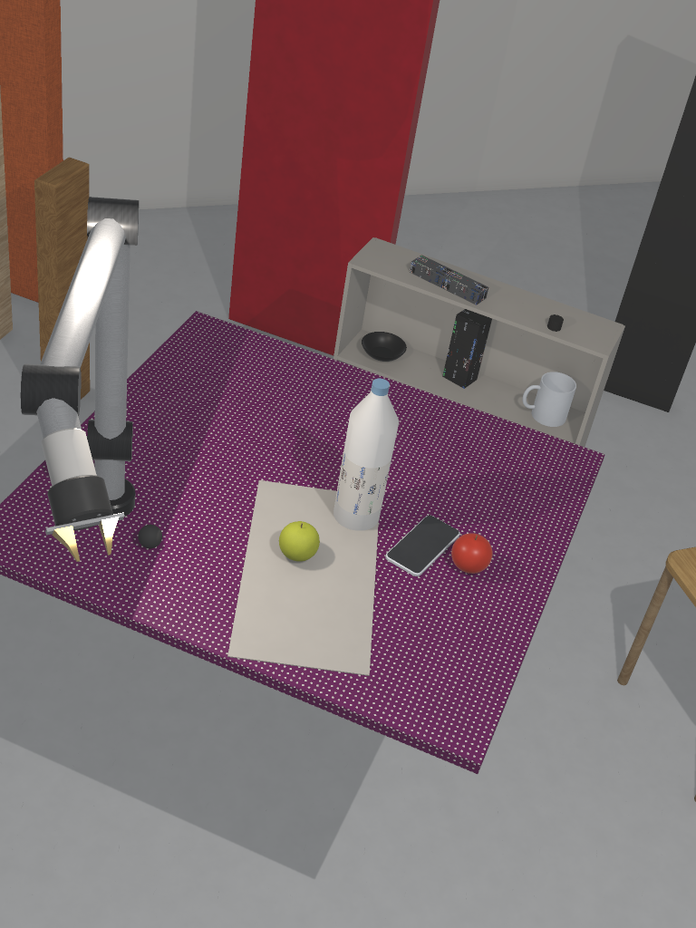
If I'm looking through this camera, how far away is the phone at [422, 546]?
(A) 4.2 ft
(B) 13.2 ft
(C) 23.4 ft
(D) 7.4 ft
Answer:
D
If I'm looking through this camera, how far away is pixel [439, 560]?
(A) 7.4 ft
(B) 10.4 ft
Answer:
A
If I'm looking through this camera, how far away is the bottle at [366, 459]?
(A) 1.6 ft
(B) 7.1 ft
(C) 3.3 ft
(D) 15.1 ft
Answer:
B
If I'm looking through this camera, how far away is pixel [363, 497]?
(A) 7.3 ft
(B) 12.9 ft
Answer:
A
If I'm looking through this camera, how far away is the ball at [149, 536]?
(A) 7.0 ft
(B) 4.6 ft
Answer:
A
